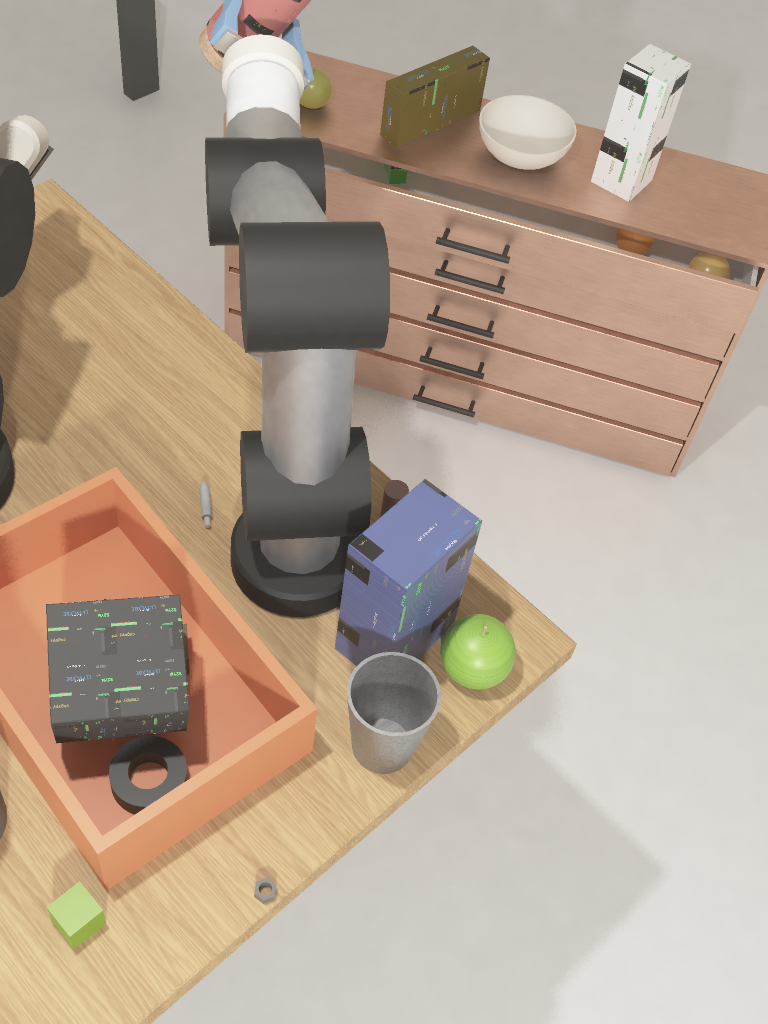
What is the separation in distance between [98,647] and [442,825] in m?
0.963

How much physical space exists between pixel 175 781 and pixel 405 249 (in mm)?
1225

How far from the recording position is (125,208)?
8.303 feet

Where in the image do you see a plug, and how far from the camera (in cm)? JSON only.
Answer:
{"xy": [205, 504], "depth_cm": 116.6}

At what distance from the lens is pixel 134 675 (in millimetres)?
946

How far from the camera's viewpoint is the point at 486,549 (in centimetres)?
209.9

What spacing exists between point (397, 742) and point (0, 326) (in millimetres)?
651

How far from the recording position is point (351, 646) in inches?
42.15

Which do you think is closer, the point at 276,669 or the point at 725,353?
the point at 276,669

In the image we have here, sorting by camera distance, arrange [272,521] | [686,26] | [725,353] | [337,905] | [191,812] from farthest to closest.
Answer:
1. [686,26]
2. [725,353]
3. [337,905]
4. [272,521]
5. [191,812]

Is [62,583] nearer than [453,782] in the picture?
Yes

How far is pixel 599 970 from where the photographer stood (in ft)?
5.535

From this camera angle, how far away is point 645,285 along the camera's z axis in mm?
1862

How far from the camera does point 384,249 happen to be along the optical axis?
2.891 feet

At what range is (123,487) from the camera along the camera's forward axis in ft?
3.567

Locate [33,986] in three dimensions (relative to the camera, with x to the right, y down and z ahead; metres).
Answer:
(-0.258, 0.349, 0.899)

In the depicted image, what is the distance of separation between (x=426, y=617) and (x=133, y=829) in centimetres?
29.7

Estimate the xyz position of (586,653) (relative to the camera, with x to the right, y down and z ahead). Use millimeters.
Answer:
(330, 231, 1993)
